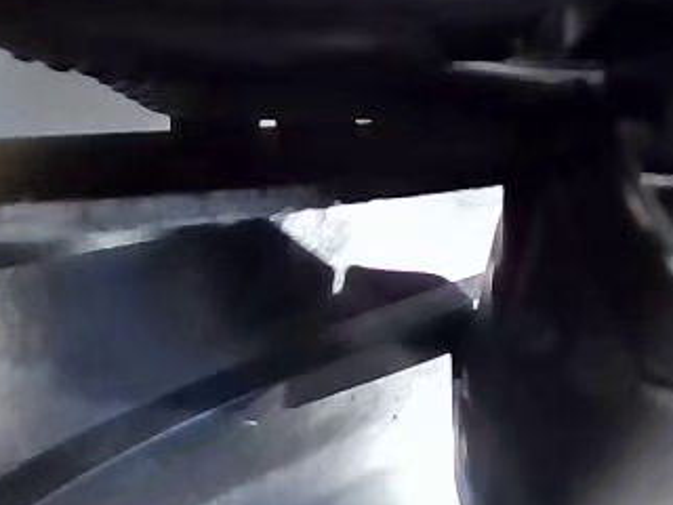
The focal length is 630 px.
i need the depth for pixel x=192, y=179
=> roughly 6.9 cm
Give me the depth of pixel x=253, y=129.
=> roughly 7.6 cm
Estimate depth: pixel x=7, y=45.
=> roughly 6.2 cm
